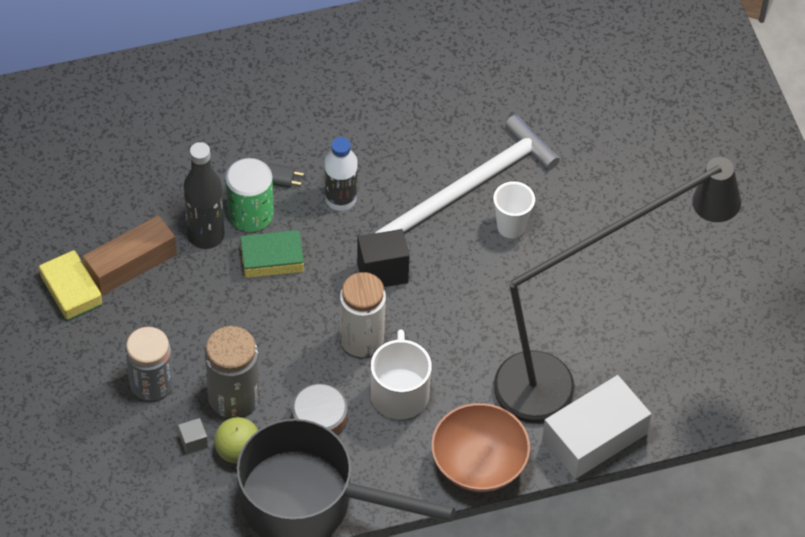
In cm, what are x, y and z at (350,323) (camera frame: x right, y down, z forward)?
(-8.0, 8.5, 391.3)

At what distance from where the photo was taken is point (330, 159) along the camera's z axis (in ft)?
13.311

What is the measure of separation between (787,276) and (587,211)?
0.343 m

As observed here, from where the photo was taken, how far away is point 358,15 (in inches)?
172.16

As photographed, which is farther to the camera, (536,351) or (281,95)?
(281,95)

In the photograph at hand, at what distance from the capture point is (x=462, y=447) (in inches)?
153.67

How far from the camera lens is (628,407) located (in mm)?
3881

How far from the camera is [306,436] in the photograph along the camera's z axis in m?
3.854

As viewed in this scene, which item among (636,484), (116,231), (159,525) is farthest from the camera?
(636,484)

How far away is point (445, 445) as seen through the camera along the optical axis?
3.890m

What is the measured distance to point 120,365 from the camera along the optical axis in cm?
397.5

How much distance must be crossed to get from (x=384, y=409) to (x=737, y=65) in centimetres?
92.3

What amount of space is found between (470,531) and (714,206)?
1.315 metres

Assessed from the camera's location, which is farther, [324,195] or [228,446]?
[324,195]

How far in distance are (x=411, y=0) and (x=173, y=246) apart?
2.171 feet

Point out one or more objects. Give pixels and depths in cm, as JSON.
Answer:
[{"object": "mug", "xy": [400, 378], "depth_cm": 396.9}, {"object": "can", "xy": [249, 195], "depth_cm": 403.0}]

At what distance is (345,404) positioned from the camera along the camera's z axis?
12.818 ft

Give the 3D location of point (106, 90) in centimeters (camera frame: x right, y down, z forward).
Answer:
(-50.0, -30.1, 427.1)
